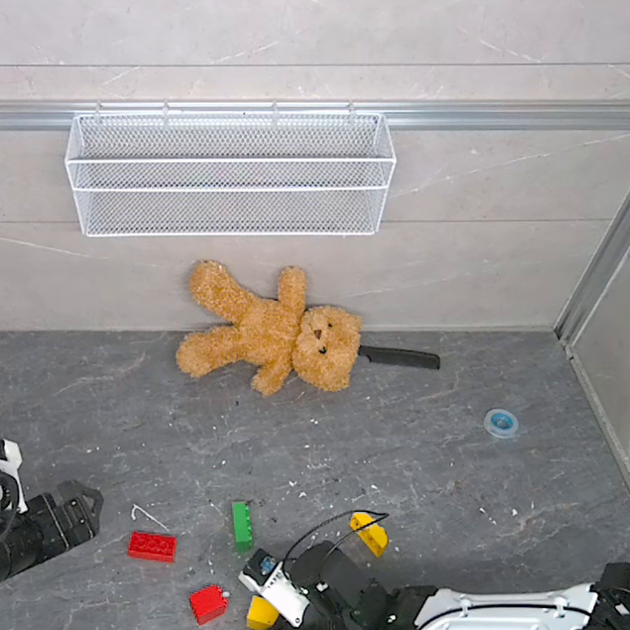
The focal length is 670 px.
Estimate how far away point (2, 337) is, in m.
1.233
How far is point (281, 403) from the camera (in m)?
1.133
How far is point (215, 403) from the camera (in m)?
1.134
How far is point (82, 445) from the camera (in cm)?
108.1
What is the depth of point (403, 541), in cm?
97.4
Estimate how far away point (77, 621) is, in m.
0.894
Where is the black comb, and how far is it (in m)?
(405, 358), 1.196 m
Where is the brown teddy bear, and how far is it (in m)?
(281, 336), 1.134 m
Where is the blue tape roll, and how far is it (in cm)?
(501, 424), 110.3 cm
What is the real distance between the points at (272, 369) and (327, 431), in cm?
14.2
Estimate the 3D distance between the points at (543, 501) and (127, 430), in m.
0.658
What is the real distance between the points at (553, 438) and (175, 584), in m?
0.662
